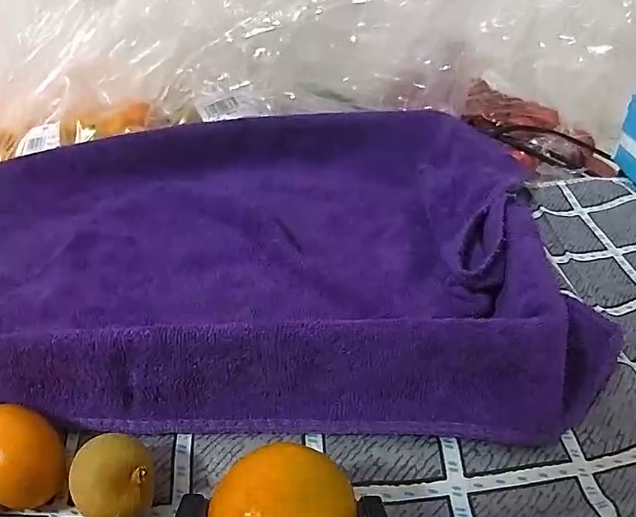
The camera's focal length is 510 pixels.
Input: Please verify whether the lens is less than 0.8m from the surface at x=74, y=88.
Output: Yes.
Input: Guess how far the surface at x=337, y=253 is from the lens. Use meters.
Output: It's roughly 0.230m from the lens.
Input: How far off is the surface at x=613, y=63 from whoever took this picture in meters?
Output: 0.350m or so.
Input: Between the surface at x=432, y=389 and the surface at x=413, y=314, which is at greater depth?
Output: Looks like the surface at x=413, y=314.
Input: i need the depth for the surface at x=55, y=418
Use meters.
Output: Close to 0.150m.
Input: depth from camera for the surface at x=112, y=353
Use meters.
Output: The camera is 0.143m from the surface at x=112, y=353.
